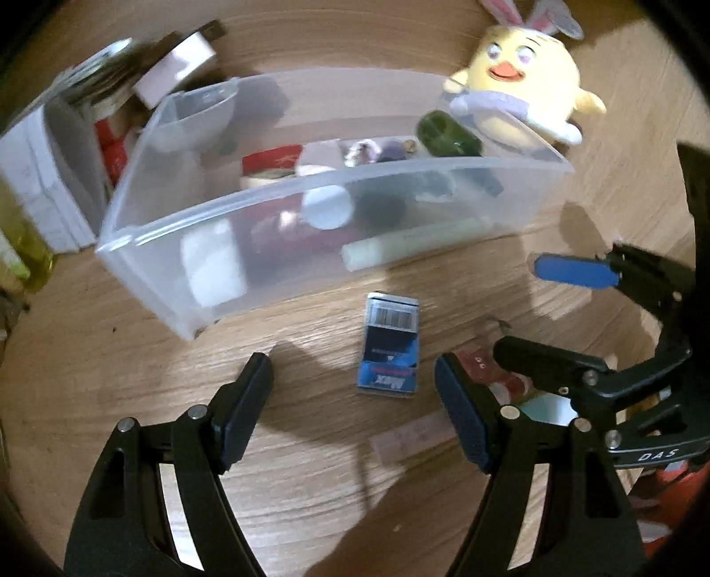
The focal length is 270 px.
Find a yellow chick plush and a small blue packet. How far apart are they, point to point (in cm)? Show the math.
Yellow chick plush: at (524, 84), depth ~ 19.0 cm
Small blue packet: at (390, 350), depth ~ 12.4 cm
Offset across the image ~ 29.9 cm
Depth offset = 19.0 - 12.4 = 6.6 cm
Total distance = sqrt(offset across the image**2 + depth offset**2) = sqrt(29.9**2 + 6.6**2) = 30.6 cm
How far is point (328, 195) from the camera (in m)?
0.09
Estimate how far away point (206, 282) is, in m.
0.10
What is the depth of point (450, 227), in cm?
14.5
